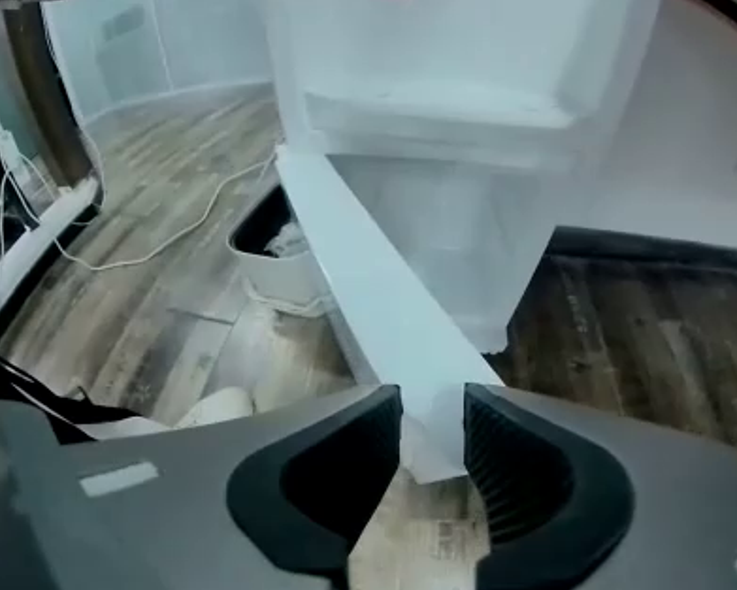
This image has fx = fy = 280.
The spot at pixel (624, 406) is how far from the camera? 39.1 centimeters
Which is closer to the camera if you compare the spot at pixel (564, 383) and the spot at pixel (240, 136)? the spot at pixel (564, 383)
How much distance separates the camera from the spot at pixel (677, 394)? 36.4 centimeters
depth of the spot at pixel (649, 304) 48.5 centimeters
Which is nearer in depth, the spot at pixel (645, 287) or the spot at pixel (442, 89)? the spot at pixel (442, 89)
